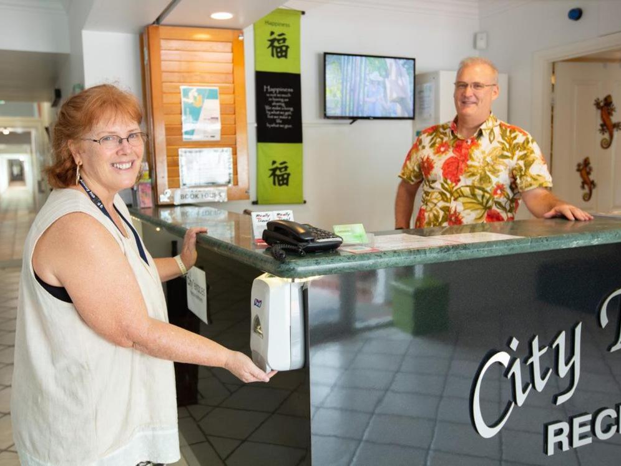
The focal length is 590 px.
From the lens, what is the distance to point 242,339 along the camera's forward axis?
1.89 metres

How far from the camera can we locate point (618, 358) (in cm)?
197

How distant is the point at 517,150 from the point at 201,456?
1.90 meters

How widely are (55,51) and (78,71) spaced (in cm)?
72

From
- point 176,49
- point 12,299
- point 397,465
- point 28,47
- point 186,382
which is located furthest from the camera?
point 12,299

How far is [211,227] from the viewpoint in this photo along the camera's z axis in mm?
2167

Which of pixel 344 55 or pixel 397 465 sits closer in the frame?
pixel 397 465

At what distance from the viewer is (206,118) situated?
3793 millimetres

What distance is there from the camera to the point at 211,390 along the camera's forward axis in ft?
7.25

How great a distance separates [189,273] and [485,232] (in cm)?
111

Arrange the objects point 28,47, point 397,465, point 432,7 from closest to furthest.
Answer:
point 397,465 < point 28,47 < point 432,7

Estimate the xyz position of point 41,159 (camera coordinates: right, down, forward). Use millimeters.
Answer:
(-4074, -1111, 8934)

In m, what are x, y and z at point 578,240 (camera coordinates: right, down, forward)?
(0.79, 0.02, 1.74)

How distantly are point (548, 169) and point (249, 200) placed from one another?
2678mm

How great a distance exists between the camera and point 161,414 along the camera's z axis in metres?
1.57

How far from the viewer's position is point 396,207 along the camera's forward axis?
10.4 ft

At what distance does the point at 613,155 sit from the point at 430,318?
15.2 ft

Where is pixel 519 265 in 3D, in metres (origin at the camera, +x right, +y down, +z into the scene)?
(0.61, 0.09, 1.73)

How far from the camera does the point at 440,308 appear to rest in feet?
5.29

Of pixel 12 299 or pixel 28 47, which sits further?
pixel 12 299

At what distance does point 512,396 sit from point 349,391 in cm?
55

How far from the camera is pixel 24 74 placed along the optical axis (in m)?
5.80

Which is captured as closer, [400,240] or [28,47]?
[400,240]
